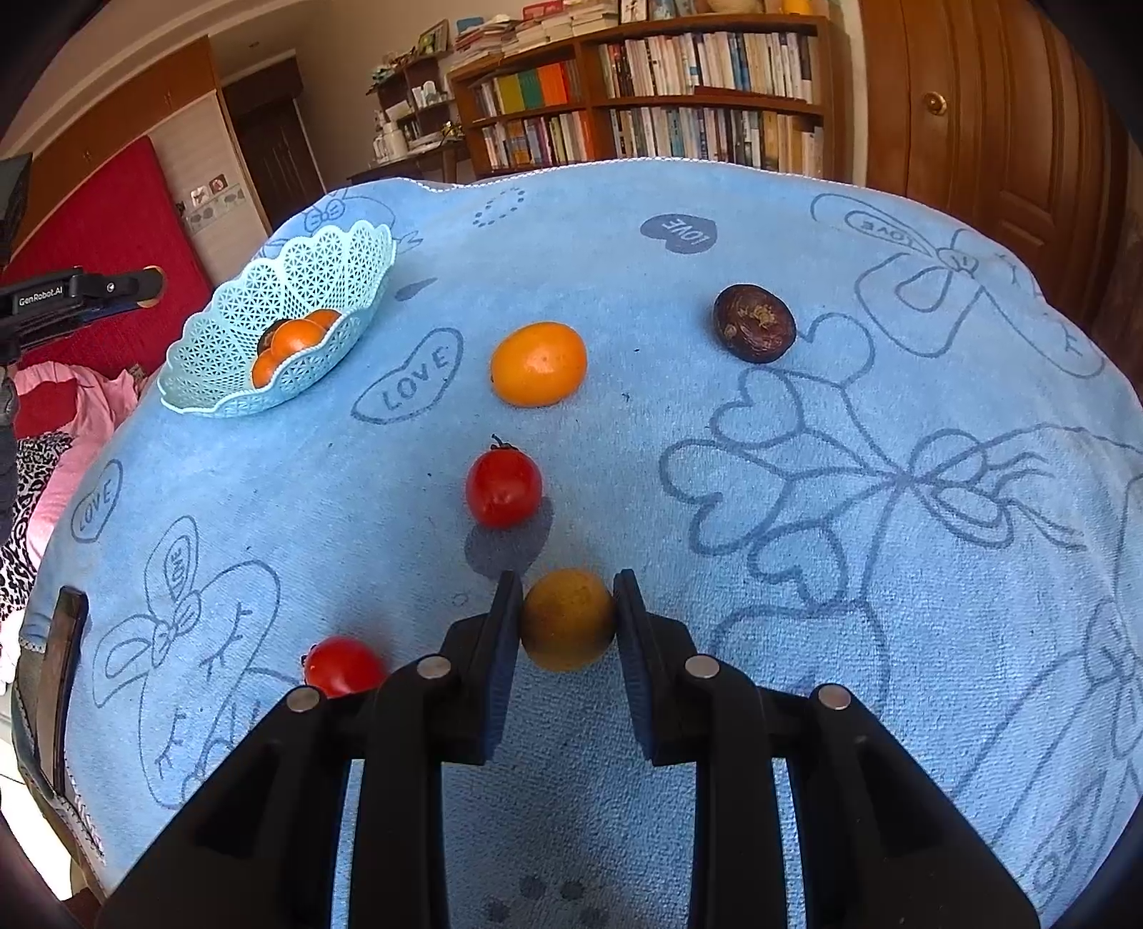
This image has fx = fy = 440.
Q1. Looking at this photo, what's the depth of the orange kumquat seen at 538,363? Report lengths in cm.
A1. The orange kumquat seen at 538,363 sits about 18.5 cm away.

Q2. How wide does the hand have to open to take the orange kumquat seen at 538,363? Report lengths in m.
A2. Maybe 0.043 m.

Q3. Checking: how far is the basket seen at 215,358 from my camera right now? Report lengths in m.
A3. 0.279 m from the camera.

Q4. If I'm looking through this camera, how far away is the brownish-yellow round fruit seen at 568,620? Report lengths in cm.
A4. Roughly 11.1 cm from the viewpoint.

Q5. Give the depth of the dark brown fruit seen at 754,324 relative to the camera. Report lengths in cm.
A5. 18.7 cm.

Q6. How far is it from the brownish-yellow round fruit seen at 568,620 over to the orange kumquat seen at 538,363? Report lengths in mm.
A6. Somewhere around 114 mm.

